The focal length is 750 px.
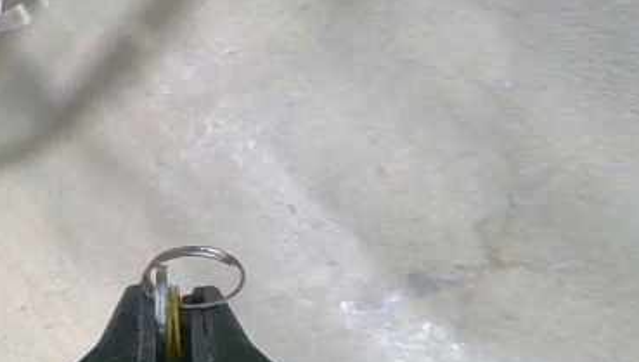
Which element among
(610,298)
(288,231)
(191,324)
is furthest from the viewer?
(288,231)

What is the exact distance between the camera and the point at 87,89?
0.715 feet

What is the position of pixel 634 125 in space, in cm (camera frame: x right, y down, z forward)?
(6.4, -1.2, 16.9)

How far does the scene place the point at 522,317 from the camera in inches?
7.16

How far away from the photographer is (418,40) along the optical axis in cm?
18.2

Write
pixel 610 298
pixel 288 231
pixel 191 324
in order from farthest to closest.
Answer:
1. pixel 288 231
2. pixel 610 298
3. pixel 191 324

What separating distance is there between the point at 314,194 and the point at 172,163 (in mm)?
43

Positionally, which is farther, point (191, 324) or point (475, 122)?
point (475, 122)

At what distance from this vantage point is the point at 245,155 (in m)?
0.202

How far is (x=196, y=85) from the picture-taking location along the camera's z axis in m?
0.204

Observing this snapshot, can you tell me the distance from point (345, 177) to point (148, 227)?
6.3 centimetres

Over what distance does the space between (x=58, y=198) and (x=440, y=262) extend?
118mm

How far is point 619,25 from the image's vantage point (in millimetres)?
167

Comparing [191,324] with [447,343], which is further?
[447,343]

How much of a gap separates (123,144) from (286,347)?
74 millimetres

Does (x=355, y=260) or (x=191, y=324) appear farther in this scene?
(x=355, y=260)

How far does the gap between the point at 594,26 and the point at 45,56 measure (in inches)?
5.97

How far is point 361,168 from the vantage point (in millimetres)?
191

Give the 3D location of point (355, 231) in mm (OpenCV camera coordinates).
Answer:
(8, 12, 193)

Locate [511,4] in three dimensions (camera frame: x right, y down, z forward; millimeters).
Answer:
(41, -39, 174)

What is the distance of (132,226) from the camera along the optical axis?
218mm

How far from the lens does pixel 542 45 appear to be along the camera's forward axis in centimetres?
17.2
